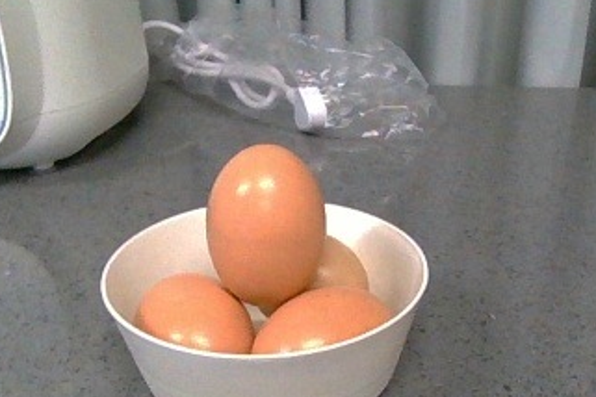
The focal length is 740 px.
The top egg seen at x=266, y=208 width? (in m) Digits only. 0.041
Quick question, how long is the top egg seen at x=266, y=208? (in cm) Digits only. 5.9
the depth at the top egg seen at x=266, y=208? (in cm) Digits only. 25.1
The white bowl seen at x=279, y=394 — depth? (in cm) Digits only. 23.4
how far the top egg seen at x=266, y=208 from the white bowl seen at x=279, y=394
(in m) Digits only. 0.063
